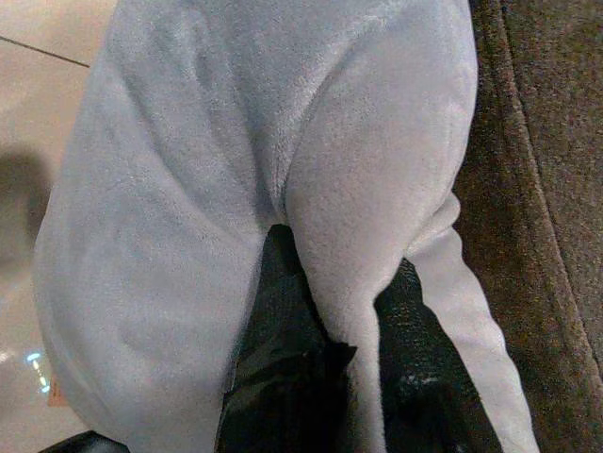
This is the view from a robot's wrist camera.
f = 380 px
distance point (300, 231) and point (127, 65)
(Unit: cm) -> 7.8 cm
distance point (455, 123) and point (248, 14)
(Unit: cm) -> 5.3 cm
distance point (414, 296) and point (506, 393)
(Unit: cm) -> 6.6 cm
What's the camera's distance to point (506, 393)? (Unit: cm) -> 10.4 cm
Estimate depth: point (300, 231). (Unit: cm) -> 6.8 cm
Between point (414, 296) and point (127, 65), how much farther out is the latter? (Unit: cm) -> 4.6 cm
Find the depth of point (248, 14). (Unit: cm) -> 8.7 cm
